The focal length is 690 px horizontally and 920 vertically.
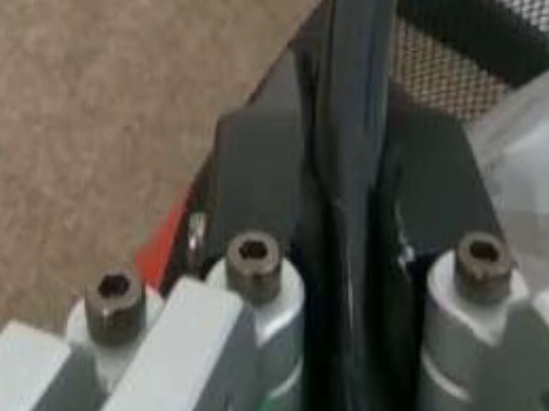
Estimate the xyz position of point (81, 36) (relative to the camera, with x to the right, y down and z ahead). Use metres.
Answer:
(-0.108, -0.071, 0.377)

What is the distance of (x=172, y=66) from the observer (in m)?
0.40

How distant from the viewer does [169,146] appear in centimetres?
39.0

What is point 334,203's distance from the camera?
4.19 inches

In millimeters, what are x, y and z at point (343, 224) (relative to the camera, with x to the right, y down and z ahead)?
(10, 2, 105)

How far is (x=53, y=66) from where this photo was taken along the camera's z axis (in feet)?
1.20

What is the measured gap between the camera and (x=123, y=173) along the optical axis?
37.2cm

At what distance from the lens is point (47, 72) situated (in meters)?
0.36

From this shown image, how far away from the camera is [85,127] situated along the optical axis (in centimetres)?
36.7

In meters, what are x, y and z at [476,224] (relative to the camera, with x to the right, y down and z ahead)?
(0.029, 0.002, 0.098)

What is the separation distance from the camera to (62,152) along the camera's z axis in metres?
0.36

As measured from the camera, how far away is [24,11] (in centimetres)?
36.4
